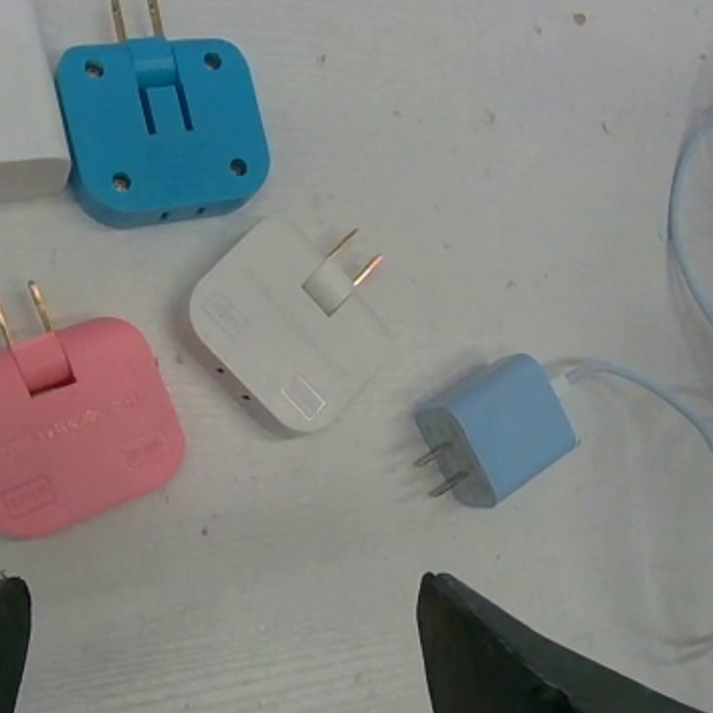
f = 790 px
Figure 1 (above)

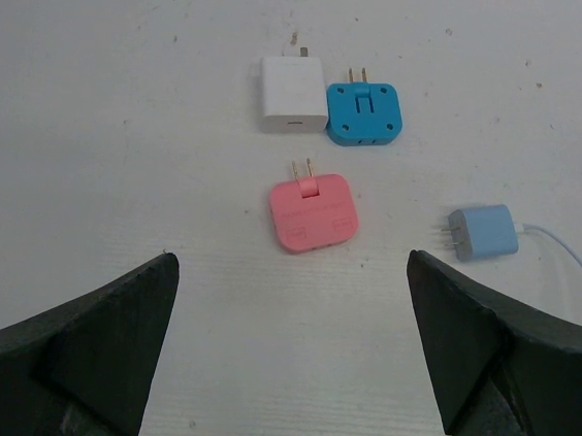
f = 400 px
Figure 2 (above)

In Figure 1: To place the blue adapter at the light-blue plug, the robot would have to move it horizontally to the right in the image.
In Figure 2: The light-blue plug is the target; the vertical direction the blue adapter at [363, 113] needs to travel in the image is down.
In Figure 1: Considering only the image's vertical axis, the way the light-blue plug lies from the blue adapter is down.
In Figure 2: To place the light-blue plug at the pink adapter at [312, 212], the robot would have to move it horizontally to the left in the image.
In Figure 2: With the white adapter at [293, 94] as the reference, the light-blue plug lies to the right in the picture.
